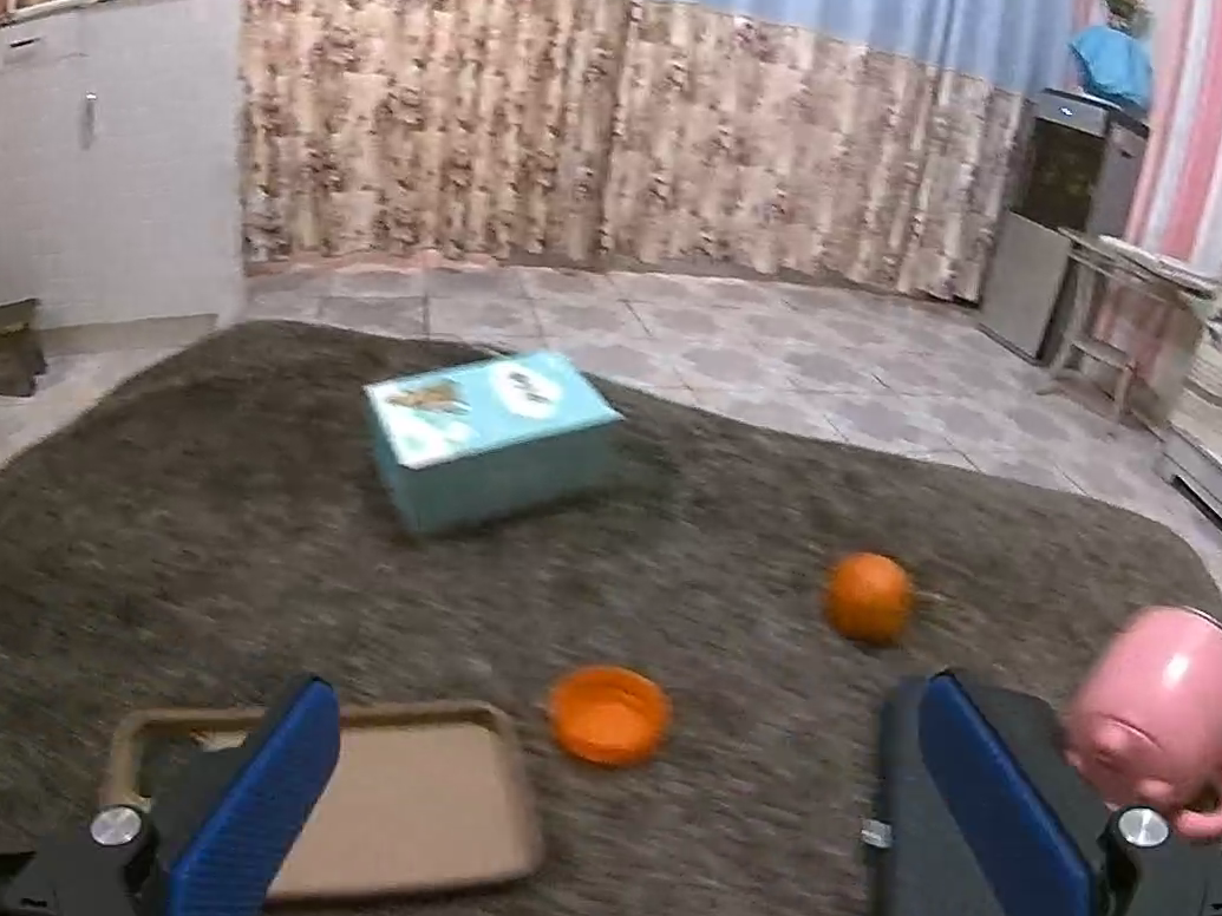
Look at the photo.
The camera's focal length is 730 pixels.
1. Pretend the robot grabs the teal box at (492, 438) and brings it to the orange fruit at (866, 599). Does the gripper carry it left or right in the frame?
right
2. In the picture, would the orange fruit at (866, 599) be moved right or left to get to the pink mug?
right
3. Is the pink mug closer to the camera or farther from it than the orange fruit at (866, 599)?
closer
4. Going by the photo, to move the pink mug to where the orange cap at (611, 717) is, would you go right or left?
left
